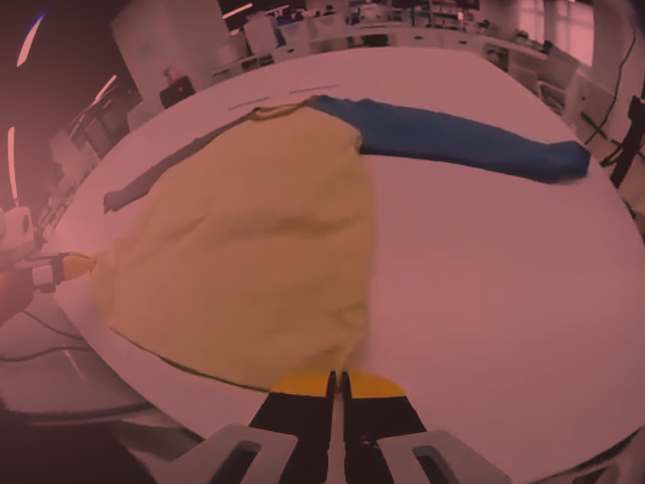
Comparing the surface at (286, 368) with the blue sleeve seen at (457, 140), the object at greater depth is the blue sleeve seen at (457, 140).
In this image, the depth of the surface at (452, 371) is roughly 106 millimetres.
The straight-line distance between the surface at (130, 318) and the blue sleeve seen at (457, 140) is 400 millimetres.
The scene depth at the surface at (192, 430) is 111 millimetres.
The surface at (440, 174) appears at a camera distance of 201 millimetres.
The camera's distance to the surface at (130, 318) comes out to 185 millimetres.
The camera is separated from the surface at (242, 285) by 172 millimetres.
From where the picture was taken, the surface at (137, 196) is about 356 millimetres away.
